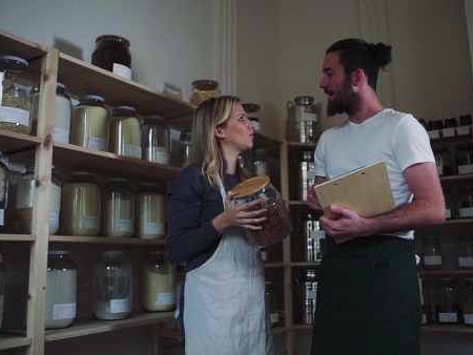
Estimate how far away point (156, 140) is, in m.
2.082
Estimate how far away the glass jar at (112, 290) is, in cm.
182.8
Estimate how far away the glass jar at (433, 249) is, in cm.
274.0
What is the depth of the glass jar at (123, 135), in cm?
191.1
